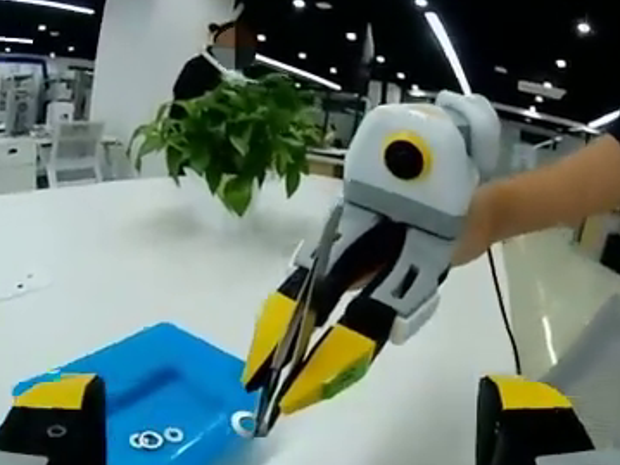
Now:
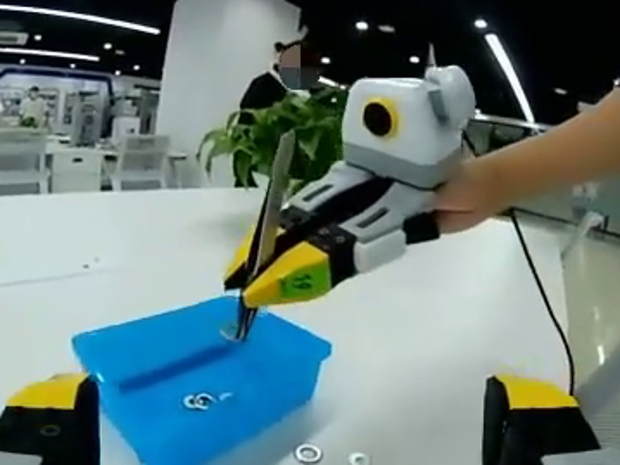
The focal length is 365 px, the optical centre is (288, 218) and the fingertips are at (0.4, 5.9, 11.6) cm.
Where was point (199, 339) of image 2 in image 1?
[141, 370]
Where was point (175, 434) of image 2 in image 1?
out of view
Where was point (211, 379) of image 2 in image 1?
[158, 414]
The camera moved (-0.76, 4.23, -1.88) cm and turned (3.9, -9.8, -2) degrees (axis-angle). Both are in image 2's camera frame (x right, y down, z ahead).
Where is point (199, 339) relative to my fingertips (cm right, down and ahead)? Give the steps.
Same point in image 1: (141, 370)
Lens distortion: too large to triangulate
Estimated depth ≈ 31.5 cm
Right of the camera ≈ -8.2 cm
Down from the camera ≈ 11.1 cm
Offset = (right, down, depth) - fingertips = (-8.2, 11.1, 31.5) - (0.4, 5.9, 11.6) = (-8.6, 5.2, 19.9) cm
If I closed now, would that point be between the fingertips? no
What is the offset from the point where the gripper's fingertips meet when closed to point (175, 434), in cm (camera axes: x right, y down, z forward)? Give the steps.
Same point in image 1: out of view, so can't triangulate
Estimated depth ≈ 16.3 cm
Right of the camera ≈ -6.0 cm
Down from the camera ≈ 11.5 cm
Offset = (right, down, depth) - fingertips = (-6.0, 11.5, 16.3) - (0.4, 5.9, 11.6) = (-6.4, 5.6, 4.7) cm
If I closed now, would that point be between the fingertips? no
